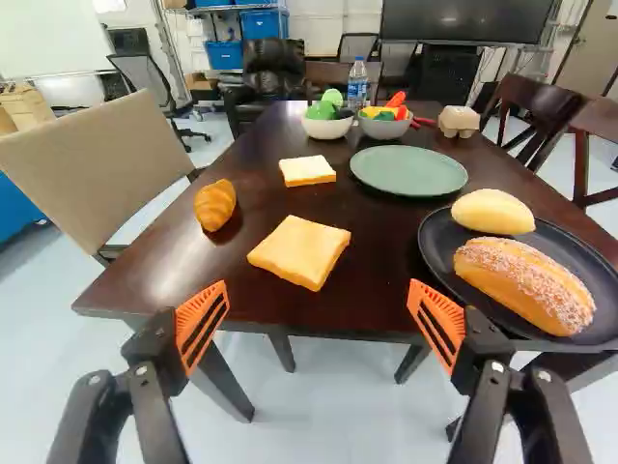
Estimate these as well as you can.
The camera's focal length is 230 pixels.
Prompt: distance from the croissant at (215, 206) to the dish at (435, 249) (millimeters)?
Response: ~351 mm

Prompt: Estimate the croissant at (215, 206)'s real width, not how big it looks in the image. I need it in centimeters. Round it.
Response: ~9 cm

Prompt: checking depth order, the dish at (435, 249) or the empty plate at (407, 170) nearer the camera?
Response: The dish

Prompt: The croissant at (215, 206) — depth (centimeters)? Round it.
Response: ~38 cm

